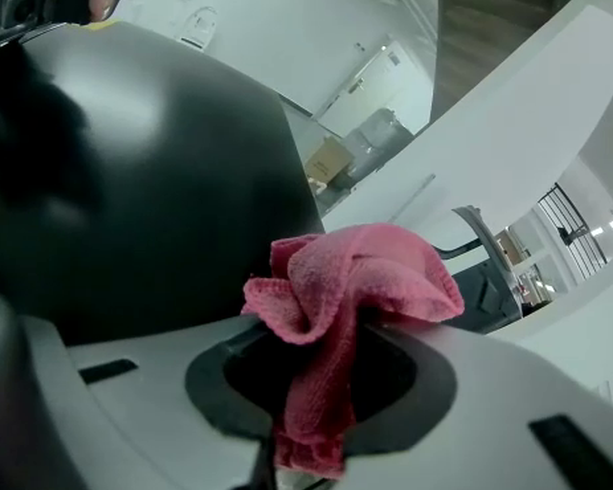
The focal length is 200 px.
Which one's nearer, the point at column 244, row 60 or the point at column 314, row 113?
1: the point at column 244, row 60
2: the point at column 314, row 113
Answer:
1
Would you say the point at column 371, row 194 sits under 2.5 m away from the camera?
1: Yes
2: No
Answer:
1
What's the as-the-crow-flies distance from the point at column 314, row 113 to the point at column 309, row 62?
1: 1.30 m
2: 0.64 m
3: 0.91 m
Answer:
3
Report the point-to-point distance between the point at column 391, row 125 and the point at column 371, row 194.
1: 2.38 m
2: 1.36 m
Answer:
2
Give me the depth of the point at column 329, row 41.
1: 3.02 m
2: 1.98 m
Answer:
2
